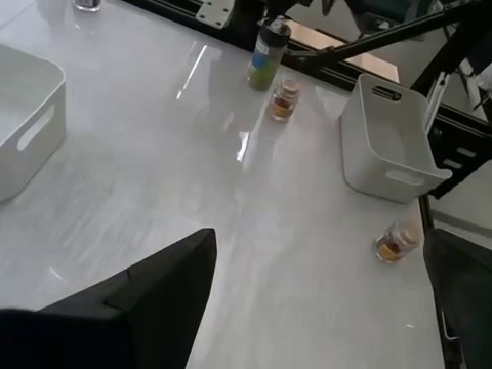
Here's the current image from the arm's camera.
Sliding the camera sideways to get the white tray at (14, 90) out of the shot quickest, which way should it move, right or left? right
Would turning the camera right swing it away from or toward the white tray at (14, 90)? away from
